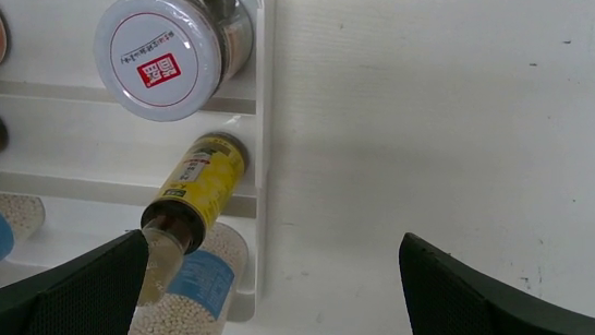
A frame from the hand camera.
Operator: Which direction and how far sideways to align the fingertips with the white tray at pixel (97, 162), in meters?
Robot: Left 0.152 m
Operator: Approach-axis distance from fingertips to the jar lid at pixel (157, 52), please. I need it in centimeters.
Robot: 9.8 cm
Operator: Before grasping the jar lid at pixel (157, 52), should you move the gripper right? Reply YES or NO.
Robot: NO
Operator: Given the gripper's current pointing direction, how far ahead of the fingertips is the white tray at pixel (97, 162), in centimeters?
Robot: 15.6 cm
